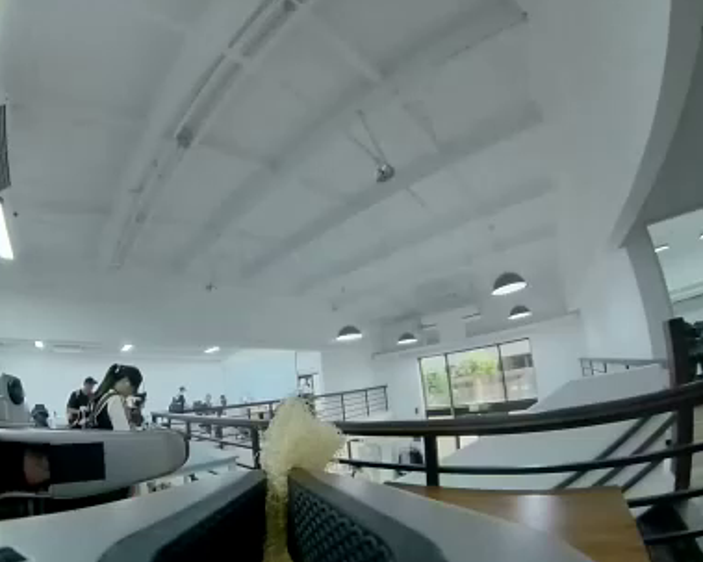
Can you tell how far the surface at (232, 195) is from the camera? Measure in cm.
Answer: about 333.0 centimetres
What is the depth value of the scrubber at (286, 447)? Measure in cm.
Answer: about 9.5 centimetres
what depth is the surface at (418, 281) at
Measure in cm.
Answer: about 686.7 centimetres
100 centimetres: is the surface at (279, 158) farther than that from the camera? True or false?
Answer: true
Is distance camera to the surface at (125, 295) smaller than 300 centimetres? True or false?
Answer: false
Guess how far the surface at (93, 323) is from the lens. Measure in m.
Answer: about 3.152 metres
